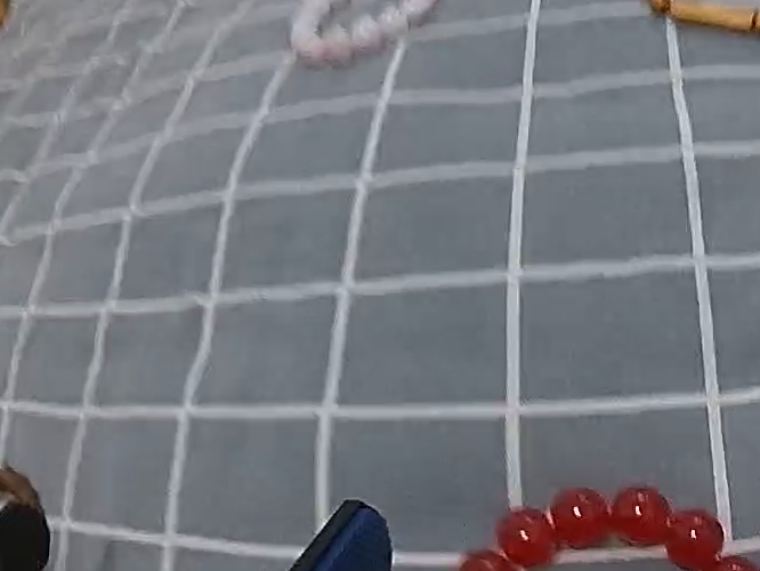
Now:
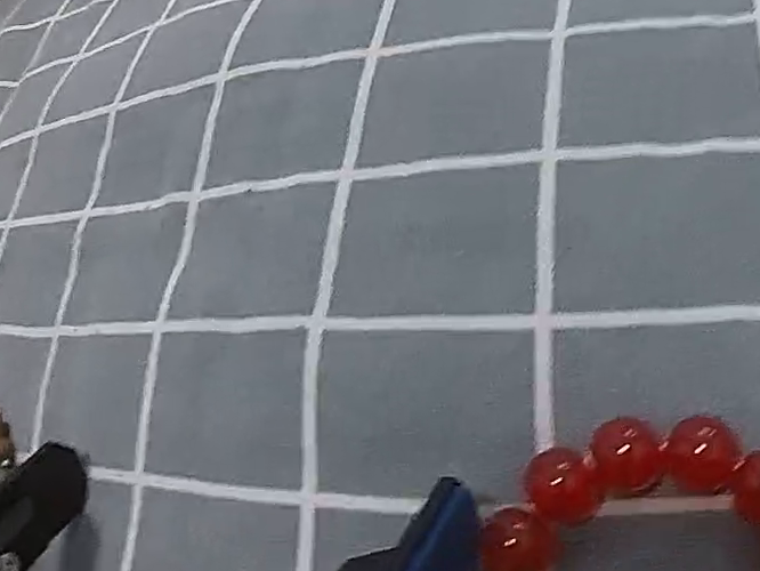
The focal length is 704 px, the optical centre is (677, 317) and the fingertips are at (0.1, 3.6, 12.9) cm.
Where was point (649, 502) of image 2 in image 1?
[598, 551]
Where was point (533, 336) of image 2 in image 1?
[504, 421]
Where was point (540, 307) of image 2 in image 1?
[509, 398]
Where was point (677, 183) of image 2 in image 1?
[618, 296]
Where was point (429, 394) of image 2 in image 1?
[421, 469]
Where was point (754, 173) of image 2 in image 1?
[681, 285]
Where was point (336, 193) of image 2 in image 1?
[337, 304]
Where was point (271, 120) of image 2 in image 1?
[277, 237]
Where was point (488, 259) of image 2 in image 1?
[467, 359]
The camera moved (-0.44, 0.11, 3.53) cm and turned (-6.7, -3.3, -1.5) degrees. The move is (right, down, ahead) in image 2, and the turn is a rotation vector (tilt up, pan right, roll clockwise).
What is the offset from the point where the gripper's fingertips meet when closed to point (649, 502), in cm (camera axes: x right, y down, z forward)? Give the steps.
In image 1: (598, 551)
Lens distortion: too large to triangulate
Depth ≈ 12.5 cm
Right of the camera = (x - centre x) * depth / focal length = (649 - 677) * 12.5 / 704 = -0.5 cm
Down from the camera = (y - centre y) * depth / focal length = (502 - 317) * 12.5 / 704 = 3.3 cm
Offset = (right, down, depth) - fingertips = (-0.5, 3.3, 12.5) - (0.1, 3.6, 12.9) = (-0.6, -0.3, -0.4) cm
Is that point where the fingertips would close? yes
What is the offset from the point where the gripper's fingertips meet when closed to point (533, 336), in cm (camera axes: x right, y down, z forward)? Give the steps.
In image 1: (504, 421)
Lens distortion: too large to triangulate
Depth ≈ 13.5 cm
Right of the camera = (x - centre x) * depth / focal length = (533 - 677) * 13.5 / 704 = -2.8 cm
Down from the camera = (y - centre y) * depth / focal length = (336 - 317) * 13.5 / 704 = 0.4 cm
Offset = (right, down, depth) - fingertips = (-2.8, 0.4, 13.5) - (0.1, 3.6, 12.9) = (-2.9, -3.2, 0.6) cm
Is that point where the fingertips would close? no
